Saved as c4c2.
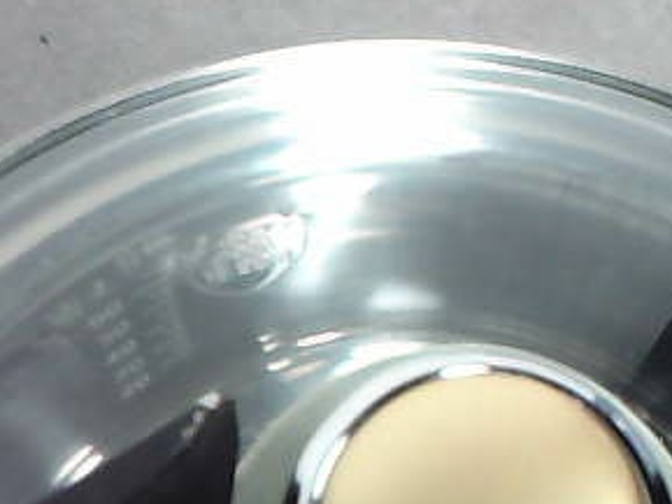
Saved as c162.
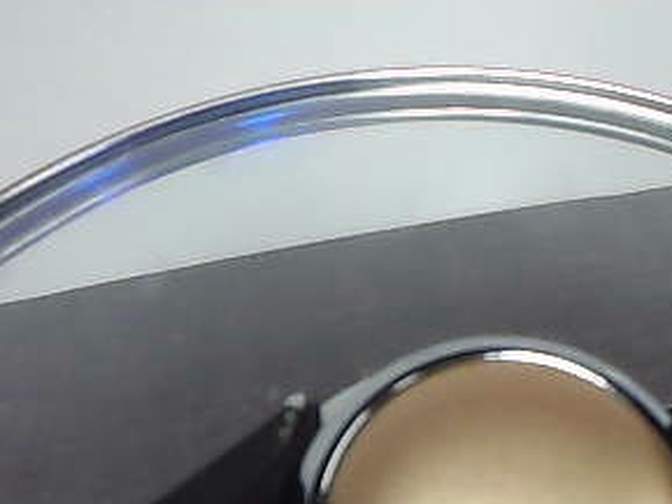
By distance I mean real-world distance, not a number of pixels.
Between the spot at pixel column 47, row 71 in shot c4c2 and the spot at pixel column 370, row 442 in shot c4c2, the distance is 30 centimeters.
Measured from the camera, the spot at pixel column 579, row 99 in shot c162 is 18 centimeters away.
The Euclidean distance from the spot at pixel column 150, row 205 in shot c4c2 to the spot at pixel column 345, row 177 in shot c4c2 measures 4 centimeters.
